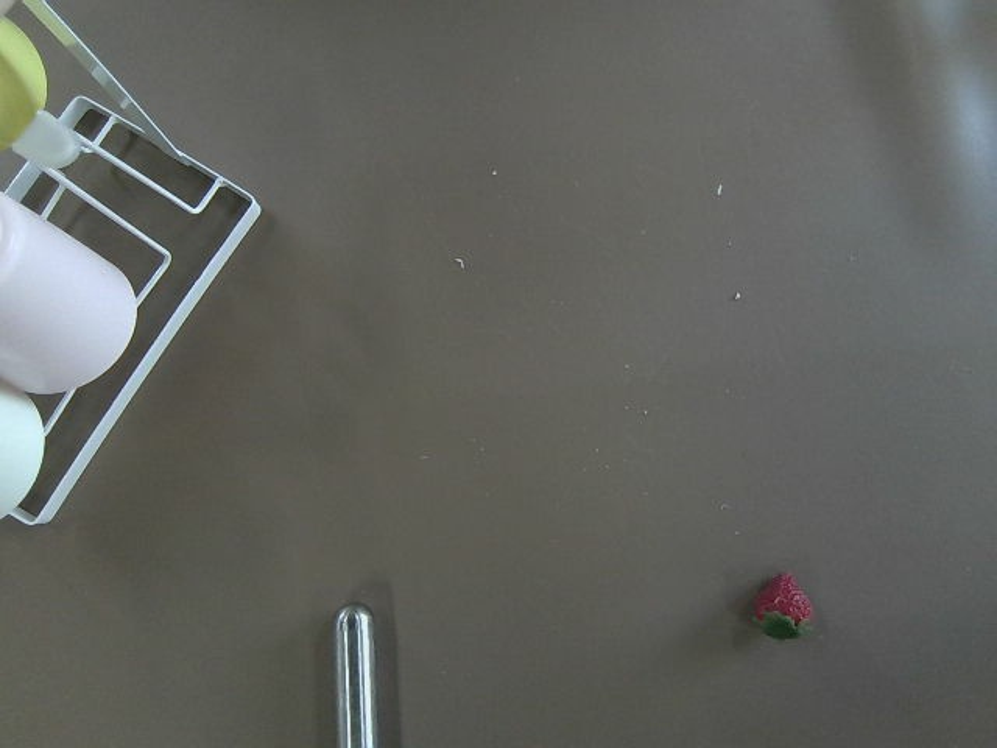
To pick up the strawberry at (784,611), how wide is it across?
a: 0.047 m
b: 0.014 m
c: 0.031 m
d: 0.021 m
c: 0.031 m
